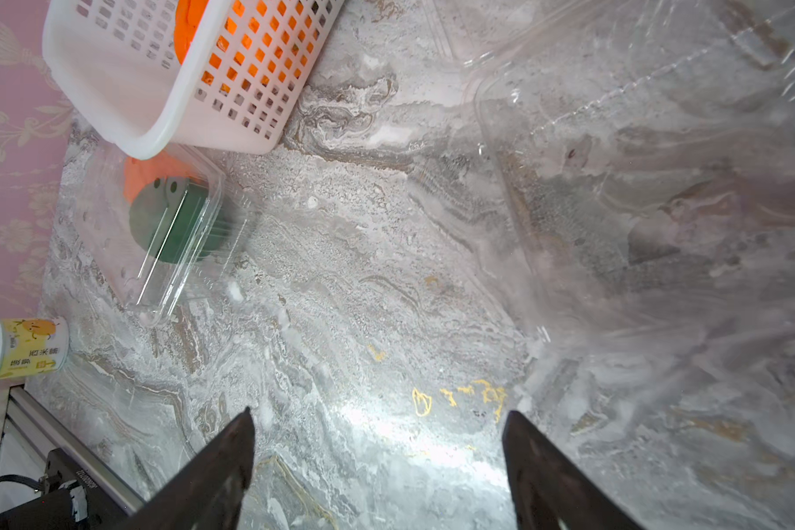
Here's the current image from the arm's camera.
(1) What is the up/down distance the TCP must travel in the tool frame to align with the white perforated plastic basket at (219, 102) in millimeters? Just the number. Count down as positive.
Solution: -87
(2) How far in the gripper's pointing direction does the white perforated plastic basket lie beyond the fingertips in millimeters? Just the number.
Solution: 159
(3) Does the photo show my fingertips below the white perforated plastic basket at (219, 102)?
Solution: yes
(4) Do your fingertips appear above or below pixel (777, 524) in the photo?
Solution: above
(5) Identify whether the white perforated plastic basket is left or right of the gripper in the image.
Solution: left
